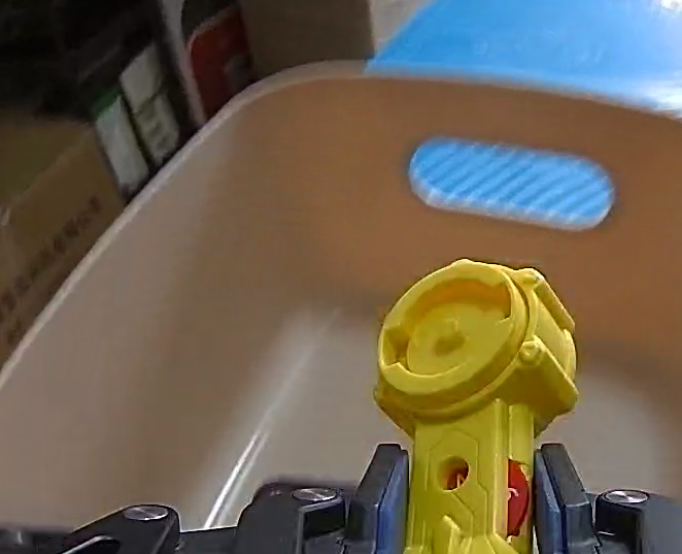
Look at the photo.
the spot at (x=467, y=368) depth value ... 12.4 centimetres
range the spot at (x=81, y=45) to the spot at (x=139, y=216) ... 82.5 centimetres
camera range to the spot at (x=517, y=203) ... 39.6 centimetres
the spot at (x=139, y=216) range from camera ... 25.0 centimetres
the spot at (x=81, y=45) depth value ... 96.8 centimetres
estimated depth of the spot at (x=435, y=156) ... 43.1 centimetres
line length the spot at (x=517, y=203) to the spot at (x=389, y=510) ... 31.4 centimetres
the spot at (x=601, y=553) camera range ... 8.9 centimetres
